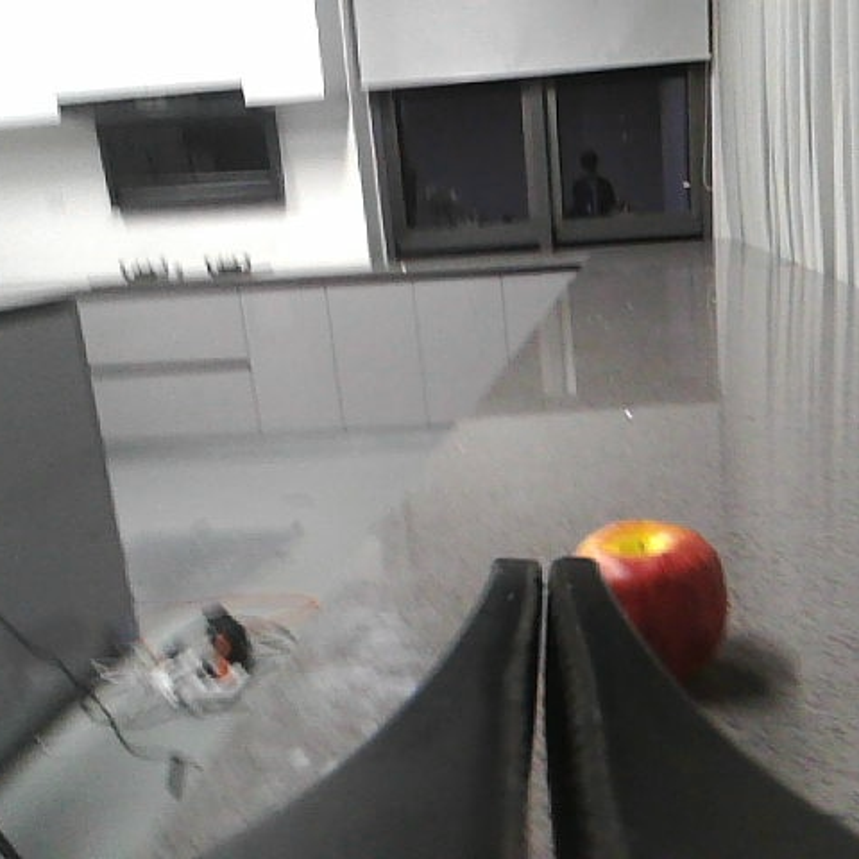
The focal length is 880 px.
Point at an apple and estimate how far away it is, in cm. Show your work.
Pixel: (661, 568)
Edge pixels: (620, 521), (718, 644)
Size in pixels = √((718 − 620)² + (644 − 521)²) = 157 px
True size ≈ 7.1 cm
Depth = focal length × true size ÷ size in pixels = 880 × 7.1 ÷ 157 = 39.8 cm
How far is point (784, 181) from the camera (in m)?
2.484
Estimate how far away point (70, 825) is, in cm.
167.1
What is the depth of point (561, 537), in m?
0.586
